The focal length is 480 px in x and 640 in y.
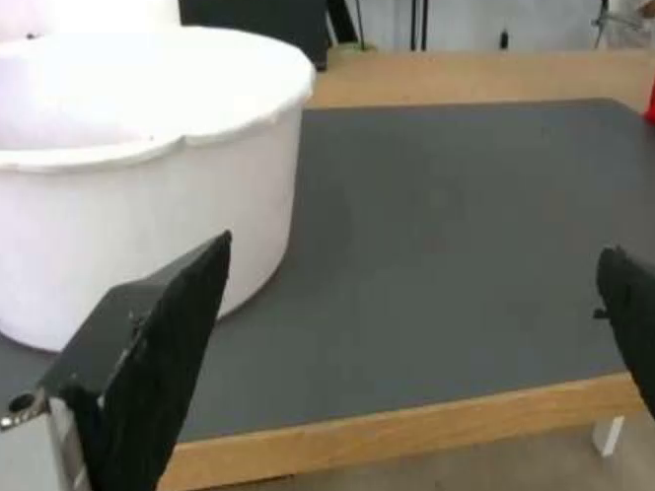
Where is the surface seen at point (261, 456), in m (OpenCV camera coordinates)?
(-0.031, 0.078, 0.236)

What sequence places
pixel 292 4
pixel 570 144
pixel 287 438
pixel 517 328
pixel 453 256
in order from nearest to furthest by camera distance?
pixel 287 438 → pixel 517 328 → pixel 453 256 → pixel 570 144 → pixel 292 4

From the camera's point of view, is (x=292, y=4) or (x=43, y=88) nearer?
(x=43, y=88)

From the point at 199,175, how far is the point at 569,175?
34.6cm

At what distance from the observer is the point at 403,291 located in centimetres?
30.7

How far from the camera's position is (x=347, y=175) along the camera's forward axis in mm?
438

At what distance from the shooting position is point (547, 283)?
1.007ft

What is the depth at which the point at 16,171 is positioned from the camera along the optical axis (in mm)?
209

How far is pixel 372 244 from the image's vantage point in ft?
1.142

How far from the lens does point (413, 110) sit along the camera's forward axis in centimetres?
57.3

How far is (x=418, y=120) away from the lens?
1.780 feet

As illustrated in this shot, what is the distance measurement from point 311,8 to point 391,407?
0.549 meters

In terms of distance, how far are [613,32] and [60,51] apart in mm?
2336

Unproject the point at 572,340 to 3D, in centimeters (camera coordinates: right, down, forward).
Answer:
(14.3, 4.2, 26.6)

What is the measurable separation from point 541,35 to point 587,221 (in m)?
3.375

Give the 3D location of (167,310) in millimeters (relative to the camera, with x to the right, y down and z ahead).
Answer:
(-32, 10, 99)

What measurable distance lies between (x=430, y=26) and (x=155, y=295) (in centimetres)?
334.3

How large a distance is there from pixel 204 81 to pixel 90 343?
0.326m

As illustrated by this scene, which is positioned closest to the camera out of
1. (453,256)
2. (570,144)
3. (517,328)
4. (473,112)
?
(517,328)

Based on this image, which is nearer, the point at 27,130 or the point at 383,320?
the point at 383,320

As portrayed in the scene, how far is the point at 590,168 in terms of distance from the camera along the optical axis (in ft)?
1.453

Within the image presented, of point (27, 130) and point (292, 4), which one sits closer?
point (27, 130)

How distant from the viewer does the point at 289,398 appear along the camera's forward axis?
0.804 ft
